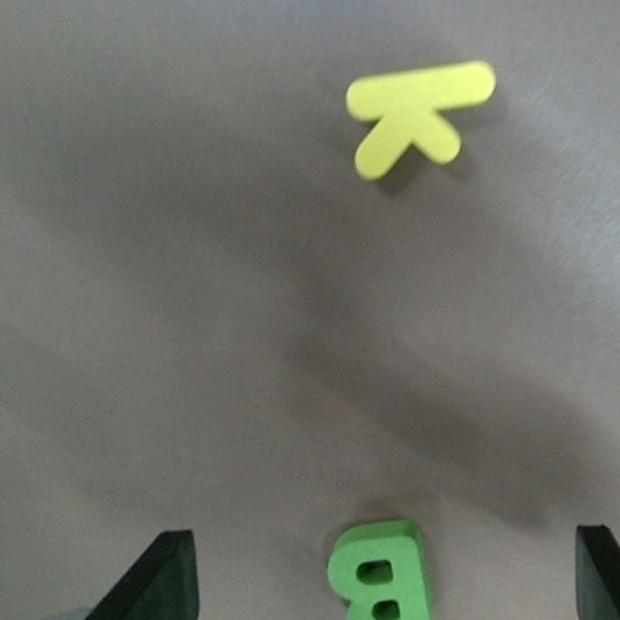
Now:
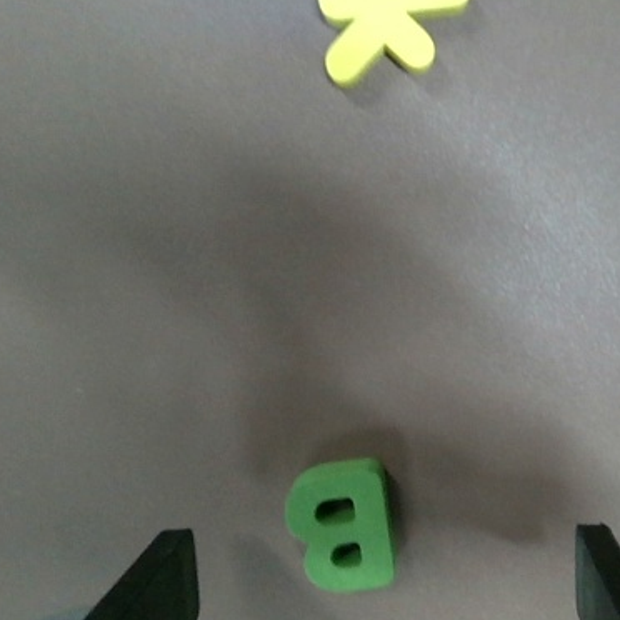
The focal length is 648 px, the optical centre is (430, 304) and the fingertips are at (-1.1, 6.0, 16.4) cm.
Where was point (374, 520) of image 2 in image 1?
[411, 580]
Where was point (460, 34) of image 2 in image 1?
[486, 125]
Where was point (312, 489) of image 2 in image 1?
[353, 550]
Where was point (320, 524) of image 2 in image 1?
[361, 583]
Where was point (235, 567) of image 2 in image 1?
[284, 616]
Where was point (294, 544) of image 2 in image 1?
[338, 599]
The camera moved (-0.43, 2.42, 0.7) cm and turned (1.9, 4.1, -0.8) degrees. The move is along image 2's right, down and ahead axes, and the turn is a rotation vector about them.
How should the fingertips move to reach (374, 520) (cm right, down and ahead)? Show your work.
Same point in image 1: (411, 580)
Lens distortion: small
Corrected for the turn = (411, 580) rotated by (-1.9, -4.1, 0.8) degrees = (360, 607)
Shift in y = 607 − 520 = 87 px
Pixels from centre = 607 − 304 = 303 px
Depth = (focal length × move down − pixels from centre × move ahead) / shift = (648 × 2.42 − 303 × 0.7) / 87 = (1568.16 − 212.1) / 87 = 1356.06 / 87 = 15.6 cm
Right of the camera = (x − centre x) × depth / focal length = (374 − 430) × 15.6 / 648 = -1.3 cm
Down from the camera = (y − centre y) × depth / focal length = (520 − 304) × 15.6 / 648 = 5.2 cm
Offset = (right, down, depth) − fingertips = (-1.3, 5.2, 15.6) − (-1.1, 6.0, 16.4) = (-0.2, -0.8, -0.8) cm
Would the fingertips close on that exact spot? yes
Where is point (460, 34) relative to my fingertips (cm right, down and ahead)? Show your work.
Same point in image 1: (486, 125)
Lens distortion: small
Corrected for the turn = (486, 125) rotated by (-1.9, -4.1, 0.8) degrees = (442, 149)
Shift in y = 149 − 34 = 115 px
Pixels from centre = 149 − 304 = -155 px
Depth = (focal length × move down − pixels from centre × move ahead) / shift = (648 × 2.42 − (-155) × 0.7) / 115 = (1568.16 − (-108.5)) / 115 = 1676.66 / 115 = 14.6 cm
Right of the camera = (x − centre x) × depth / focal length = (460 − 430) × 14.6 / 648 = 0.7 cm
Down from the camera = (y − centre y) × depth / focal length = (34 − 304) × 14.6 / 648 = -6.1 cm
Offset = (right, down, depth) − fingertips = (0.7, -6.1, 14.6) − (-1.1, 6.0, 16.4) = (1.8, -12.1, -1.8) cm
Would the fingertips close on that exact spot? no
